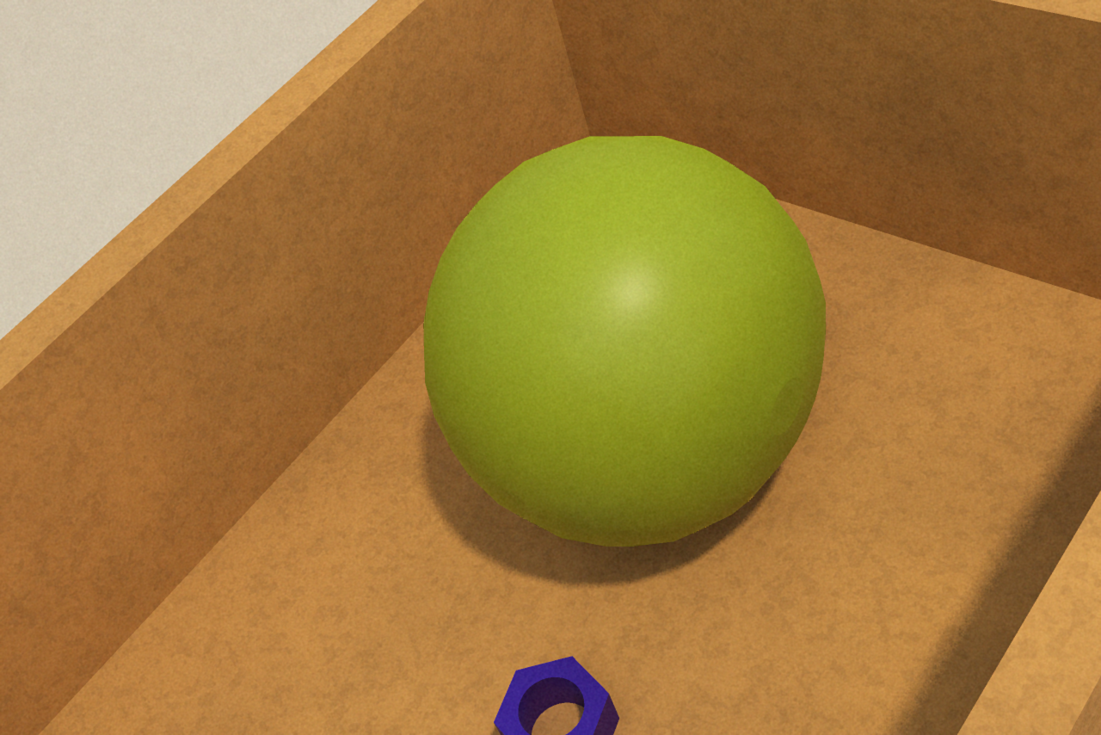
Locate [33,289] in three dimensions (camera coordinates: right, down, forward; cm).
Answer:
(-14.7, -2.2, 40.1)

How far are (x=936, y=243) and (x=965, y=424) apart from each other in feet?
0.171

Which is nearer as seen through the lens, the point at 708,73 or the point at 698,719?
the point at 698,719

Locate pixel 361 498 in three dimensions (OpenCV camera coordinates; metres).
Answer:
(-0.043, 0.030, 0.317)

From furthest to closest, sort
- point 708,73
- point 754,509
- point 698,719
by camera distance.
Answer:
point 708,73
point 754,509
point 698,719

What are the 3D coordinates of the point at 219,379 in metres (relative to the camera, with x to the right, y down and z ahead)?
(-0.071, 0.003, 0.302)

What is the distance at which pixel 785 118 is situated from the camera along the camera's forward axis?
0.325 m

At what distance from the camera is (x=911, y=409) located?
298mm

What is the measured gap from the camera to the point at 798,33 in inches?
11.94

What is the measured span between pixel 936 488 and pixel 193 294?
15.6 centimetres

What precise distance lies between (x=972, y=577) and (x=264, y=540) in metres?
0.152

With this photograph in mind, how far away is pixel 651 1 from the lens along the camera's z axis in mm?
325

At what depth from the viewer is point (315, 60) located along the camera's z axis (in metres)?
0.307

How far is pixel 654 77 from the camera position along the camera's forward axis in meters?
0.344

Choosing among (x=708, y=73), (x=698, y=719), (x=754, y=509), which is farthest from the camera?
(x=708, y=73)

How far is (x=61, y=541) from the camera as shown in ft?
0.929

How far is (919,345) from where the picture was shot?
0.308m

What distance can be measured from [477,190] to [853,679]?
0.154 meters

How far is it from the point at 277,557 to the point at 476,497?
4.6cm

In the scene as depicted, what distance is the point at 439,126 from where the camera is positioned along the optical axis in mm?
330

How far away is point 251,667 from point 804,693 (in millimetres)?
115
